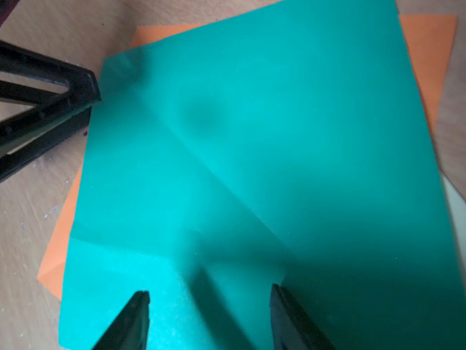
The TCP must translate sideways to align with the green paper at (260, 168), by 0.027m right.
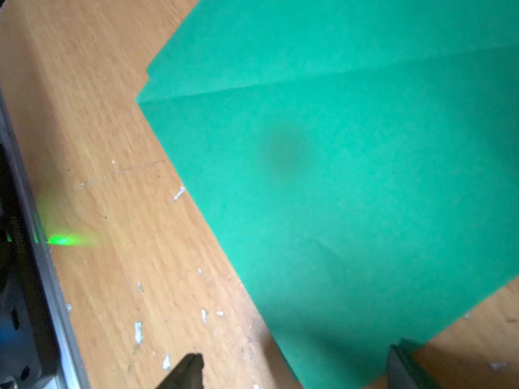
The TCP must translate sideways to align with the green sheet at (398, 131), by 0.042m right.
